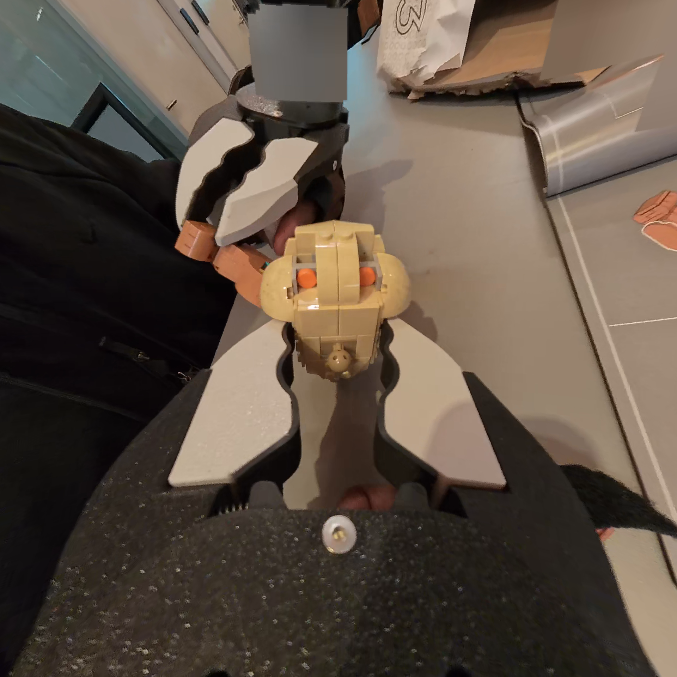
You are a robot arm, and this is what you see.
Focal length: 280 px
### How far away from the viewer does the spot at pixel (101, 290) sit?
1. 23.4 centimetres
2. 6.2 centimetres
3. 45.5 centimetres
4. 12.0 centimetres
1

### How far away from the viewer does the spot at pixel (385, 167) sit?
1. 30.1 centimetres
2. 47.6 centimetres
1

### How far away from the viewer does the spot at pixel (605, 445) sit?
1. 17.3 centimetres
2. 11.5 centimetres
2

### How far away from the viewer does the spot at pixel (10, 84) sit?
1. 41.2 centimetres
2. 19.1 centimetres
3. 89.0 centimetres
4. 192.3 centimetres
4

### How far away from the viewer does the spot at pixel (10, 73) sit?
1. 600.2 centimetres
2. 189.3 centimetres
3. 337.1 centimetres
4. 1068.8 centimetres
2

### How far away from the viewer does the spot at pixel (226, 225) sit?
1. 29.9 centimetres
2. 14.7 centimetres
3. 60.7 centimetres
2

